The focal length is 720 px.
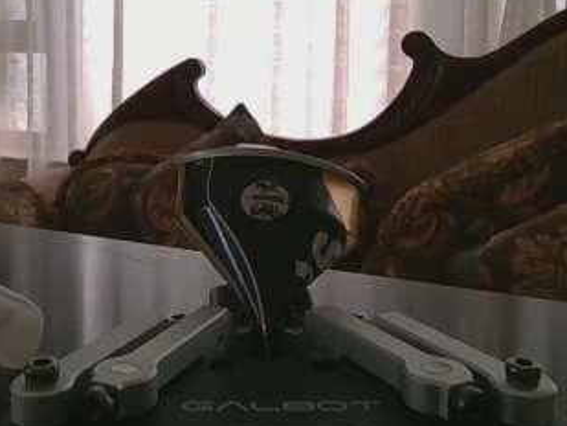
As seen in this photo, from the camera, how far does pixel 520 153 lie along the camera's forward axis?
134.3cm

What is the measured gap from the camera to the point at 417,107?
63.56 inches

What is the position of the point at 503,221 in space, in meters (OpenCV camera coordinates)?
(0.386, 0.011, 1.307)

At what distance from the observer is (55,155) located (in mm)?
2554

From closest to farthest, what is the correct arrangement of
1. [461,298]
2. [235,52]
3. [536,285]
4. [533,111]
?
[461,298]
[536,285]
[533,111]
[235,52]

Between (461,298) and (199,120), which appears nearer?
(461,298)

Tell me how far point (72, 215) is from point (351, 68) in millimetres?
1048

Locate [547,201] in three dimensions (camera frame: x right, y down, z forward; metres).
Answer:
(0.459, -0.024, 1.297)

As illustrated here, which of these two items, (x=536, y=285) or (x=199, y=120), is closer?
(x=536, y=285)

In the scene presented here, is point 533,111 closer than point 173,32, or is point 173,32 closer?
point 533,111

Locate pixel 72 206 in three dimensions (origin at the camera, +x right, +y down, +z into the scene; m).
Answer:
(-0.466, -0.014, 1.558)

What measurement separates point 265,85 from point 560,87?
1.064 m

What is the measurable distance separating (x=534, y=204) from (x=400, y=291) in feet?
3.151

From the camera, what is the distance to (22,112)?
2620 mm

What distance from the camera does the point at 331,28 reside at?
7.241 ft

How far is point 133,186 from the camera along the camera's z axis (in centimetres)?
148.3

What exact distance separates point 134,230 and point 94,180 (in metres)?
0.194

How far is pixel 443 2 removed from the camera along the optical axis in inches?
82.78

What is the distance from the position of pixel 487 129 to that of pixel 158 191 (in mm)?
686

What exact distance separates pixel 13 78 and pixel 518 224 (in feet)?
6.602

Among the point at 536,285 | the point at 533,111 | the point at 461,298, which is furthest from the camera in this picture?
the point at 533,111

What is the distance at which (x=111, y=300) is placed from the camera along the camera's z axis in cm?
38.4

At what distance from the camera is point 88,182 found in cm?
156.1
